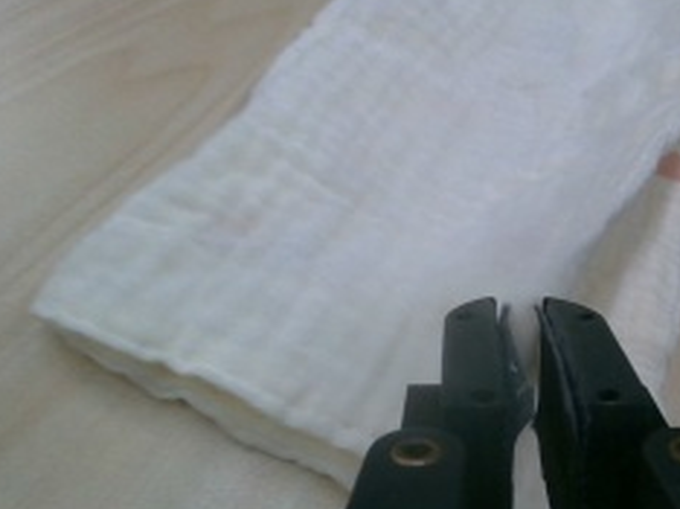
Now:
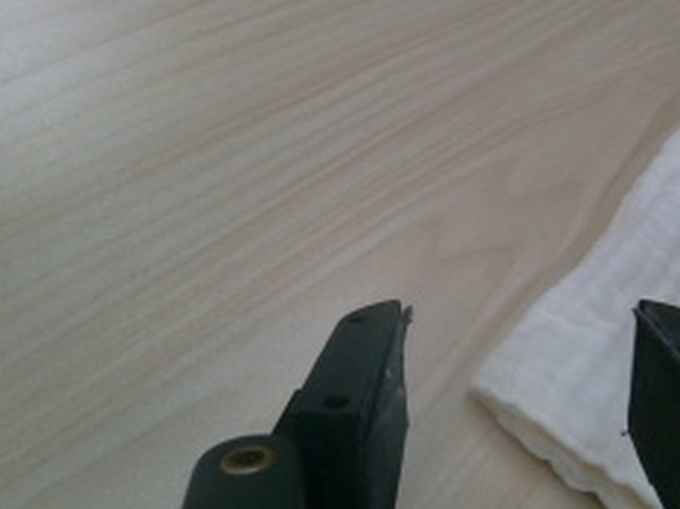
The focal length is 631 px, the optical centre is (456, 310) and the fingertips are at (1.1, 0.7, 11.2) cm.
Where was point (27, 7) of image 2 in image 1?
out of view
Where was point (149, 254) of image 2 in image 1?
out of view
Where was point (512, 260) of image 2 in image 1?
[209, 75]
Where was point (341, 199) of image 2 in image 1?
[24, 38]
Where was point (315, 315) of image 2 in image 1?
out of view
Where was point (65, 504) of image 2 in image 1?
out of view
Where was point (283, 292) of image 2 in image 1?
out of view
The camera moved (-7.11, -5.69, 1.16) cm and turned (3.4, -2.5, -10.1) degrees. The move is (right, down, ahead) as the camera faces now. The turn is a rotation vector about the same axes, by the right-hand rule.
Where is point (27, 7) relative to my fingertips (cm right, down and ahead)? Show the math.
Same point in image 1: out of view, so can't triangulate
Depth by eye ≈ 18.9 cm
Right of the camera ≈ -13.0 cm
Down from the camera ≈ -9.2 cm
Offset = (right, down, depth) - fingertips = (-13.0, -9.2, 18.9) - (1.1, 0.7, 11.2) = (-14.1, -9.9, 7.7) cm
Would the fingertips close on that exact spot? no
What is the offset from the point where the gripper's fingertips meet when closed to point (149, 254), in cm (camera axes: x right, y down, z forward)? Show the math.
Same point in image 1: out of view, so can't triangulate
Depth by eye ≈ 15.6 cm
Right of the camera = (x - centre x) · depth / focal length = (149 - 456) · 15.6 / 631 = -7.6 cm
Down from the camera = (y - centre y) · depth / focal length = (254 - 310) · 15.6 / 631 = -1.4 cm
Offset = (right, down, depth) - fingertips = (-7.6, -1.4, 15.6) - (1.1, 0.7, 11.2) = (-8.7, -2.1, 4.4) cm
Would the fingertips close on that exact spot? no
